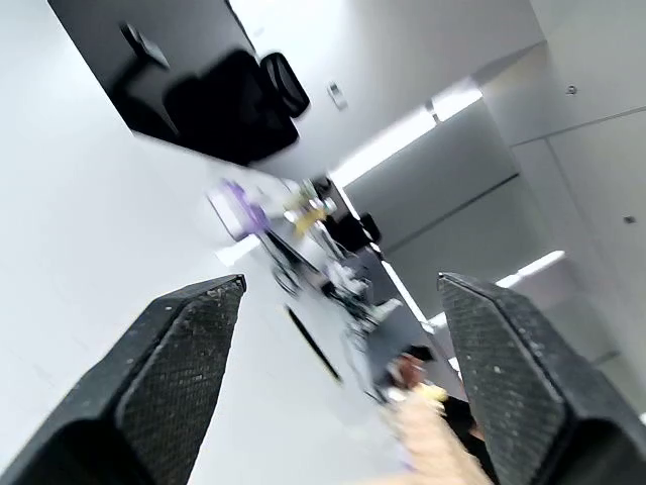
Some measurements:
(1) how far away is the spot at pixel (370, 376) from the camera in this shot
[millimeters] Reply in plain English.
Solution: 985 mm.
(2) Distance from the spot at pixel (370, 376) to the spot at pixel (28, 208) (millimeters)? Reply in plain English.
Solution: It comes to 911 mm.
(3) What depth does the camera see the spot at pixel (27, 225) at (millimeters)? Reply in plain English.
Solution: Depth: 271 mm.
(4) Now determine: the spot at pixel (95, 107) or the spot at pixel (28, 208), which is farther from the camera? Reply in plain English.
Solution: The spot at pixel (95, 107) is further away.
